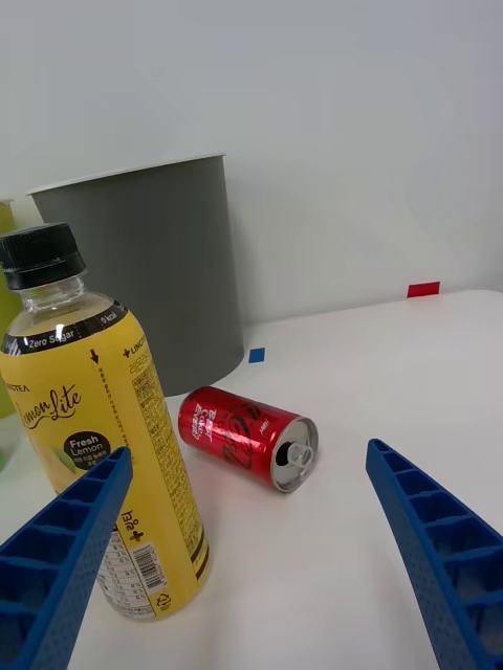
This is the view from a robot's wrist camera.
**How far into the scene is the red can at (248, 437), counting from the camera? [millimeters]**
283 mm

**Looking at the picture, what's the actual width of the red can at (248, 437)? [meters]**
0.049 m

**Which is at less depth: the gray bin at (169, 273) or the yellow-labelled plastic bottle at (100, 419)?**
the yellow-labelled plastic bottle

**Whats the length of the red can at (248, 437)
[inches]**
4.5 in

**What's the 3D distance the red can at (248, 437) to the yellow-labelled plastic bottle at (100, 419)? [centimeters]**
13.5 cm

